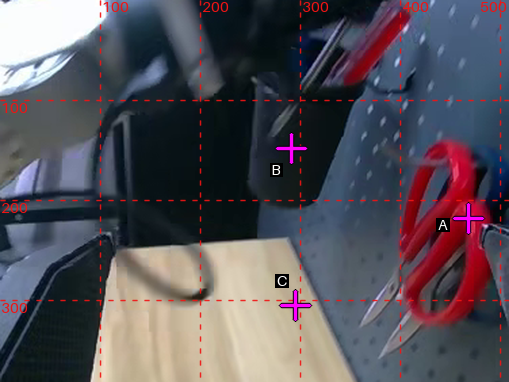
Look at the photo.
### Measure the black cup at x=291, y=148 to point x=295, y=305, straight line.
approximately 23.4 centimetres

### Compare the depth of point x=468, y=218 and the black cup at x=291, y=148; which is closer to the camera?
point x=468, y=218

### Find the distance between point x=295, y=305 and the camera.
approximately 55.4 centimetres

